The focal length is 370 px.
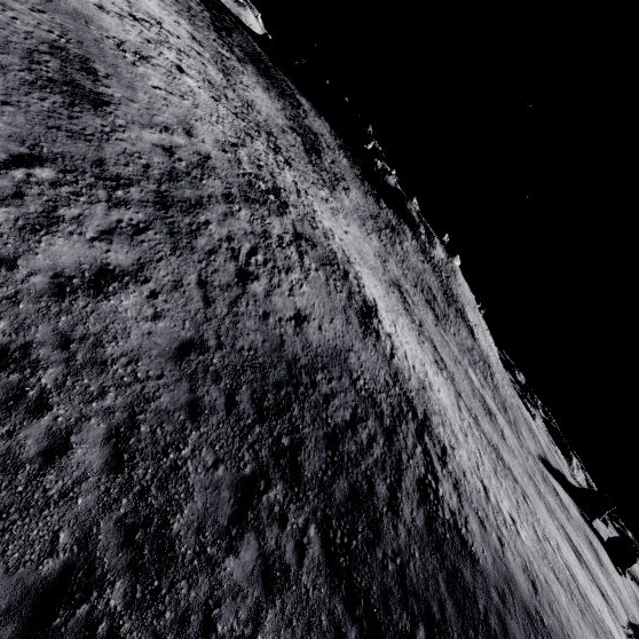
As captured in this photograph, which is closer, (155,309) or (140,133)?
(155,309)

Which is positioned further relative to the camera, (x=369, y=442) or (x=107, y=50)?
(x=107, y=50)

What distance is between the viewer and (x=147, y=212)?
12.4m

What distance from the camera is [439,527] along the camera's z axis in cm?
1379

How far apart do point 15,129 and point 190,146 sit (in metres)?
8.27

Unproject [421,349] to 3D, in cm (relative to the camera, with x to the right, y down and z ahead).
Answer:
(971, 291, 3397)

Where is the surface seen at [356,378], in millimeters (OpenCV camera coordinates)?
(1724, 2694, 16426)

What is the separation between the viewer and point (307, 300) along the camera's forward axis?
17.5 meters

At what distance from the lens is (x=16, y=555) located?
5.52m

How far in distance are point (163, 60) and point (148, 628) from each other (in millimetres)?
25549

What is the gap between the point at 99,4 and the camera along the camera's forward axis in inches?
728

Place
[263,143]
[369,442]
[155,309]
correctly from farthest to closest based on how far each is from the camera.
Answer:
[263,143] > [369,442] > [155,309]

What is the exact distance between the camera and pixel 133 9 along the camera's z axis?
22.4 meters

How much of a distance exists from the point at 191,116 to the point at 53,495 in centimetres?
1930

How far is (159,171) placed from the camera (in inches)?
564

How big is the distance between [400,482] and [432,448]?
16.7 ft

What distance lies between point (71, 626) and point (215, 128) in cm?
2261

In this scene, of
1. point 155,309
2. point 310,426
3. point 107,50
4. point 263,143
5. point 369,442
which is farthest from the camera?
point 263,143

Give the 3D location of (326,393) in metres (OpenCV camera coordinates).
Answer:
(0.32, 2.85, 13.91)

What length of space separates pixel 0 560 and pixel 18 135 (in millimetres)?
10116

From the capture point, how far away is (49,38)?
13556 millimetres

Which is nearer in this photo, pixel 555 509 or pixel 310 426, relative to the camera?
pixel 310 426

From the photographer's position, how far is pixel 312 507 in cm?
998
